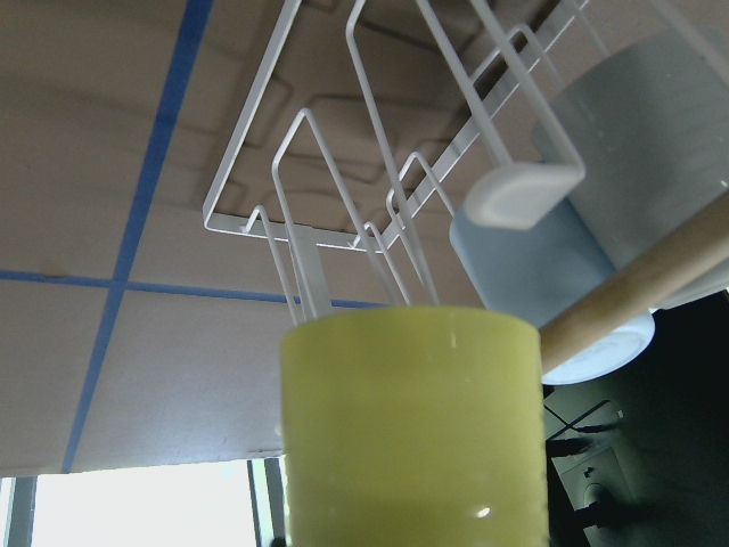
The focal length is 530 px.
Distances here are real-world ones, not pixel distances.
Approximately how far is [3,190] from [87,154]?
51 millimetres

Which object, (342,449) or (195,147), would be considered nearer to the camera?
(342,449)

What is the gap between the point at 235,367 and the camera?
505 millimetres

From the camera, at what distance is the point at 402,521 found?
0.104 m

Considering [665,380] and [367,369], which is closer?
[367,369]

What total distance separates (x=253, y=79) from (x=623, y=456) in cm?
57.8

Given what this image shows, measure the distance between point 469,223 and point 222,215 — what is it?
0.164 metres

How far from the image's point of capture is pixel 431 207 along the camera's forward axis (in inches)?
14.60

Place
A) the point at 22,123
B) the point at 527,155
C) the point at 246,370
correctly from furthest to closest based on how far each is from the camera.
the point at 246,370
the point at 527,155
the point at 22,123

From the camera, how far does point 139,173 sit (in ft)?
0.949

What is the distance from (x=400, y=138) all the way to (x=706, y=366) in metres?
0.407

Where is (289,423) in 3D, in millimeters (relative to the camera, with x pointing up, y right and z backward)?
(-35, -18, -123)

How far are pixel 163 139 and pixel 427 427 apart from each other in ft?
0.750

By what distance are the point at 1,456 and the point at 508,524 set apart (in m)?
0.611

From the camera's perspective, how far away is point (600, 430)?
2.091 ft

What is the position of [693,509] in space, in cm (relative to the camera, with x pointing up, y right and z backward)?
(-23.6, 32.4, -51.8)

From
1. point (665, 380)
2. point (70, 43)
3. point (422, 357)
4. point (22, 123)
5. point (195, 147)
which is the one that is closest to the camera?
point (422, 357)

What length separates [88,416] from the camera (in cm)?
51.6

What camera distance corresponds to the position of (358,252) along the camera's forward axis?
1.294 feet

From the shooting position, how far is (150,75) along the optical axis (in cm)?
24.4

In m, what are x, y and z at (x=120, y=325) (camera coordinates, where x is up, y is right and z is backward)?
(-0.041, -0.187, -0.402)

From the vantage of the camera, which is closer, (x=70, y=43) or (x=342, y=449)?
(x=342, y=449)

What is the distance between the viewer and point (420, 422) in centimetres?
10.7
